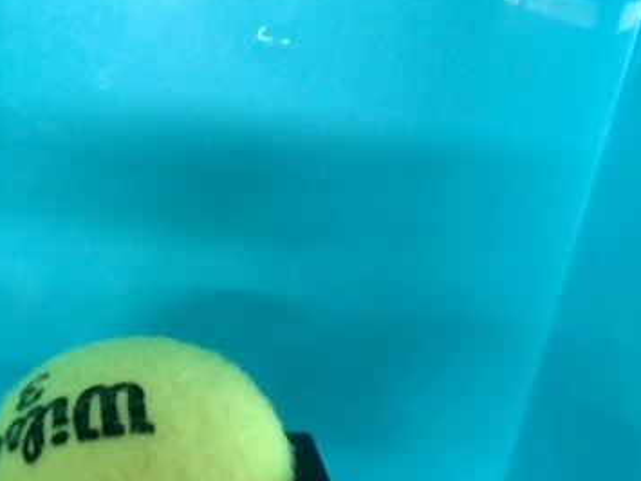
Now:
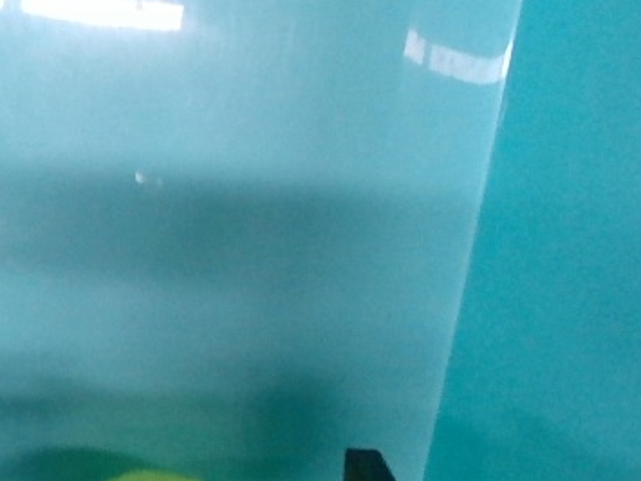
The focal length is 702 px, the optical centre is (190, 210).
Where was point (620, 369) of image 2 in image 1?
out of view
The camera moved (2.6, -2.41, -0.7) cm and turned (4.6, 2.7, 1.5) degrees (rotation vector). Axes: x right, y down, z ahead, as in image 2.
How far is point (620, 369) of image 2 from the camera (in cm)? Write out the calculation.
Same point in image 1: out of view, so can't triangulate
Depth by eye ≈ 16.9 cm
